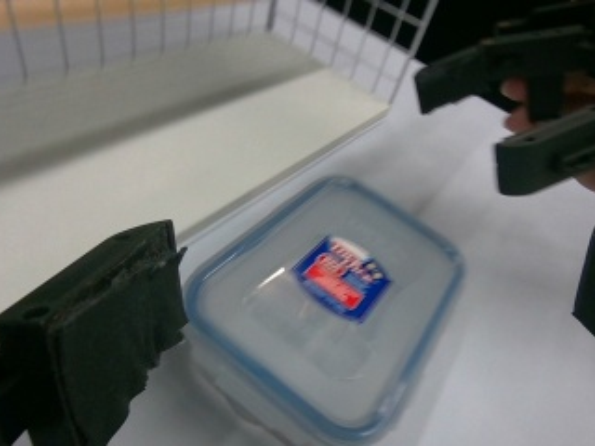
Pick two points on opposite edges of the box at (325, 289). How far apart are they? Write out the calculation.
Physical span: about 12.4 cm
Edge pixels: (252, 418), (380, 196)
Span in the image = sqrt((380 - 252)^2 + (418 - 196)^2) = 256 px
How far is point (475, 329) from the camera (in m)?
0.241
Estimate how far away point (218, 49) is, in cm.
35.6
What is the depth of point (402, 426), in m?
0.187
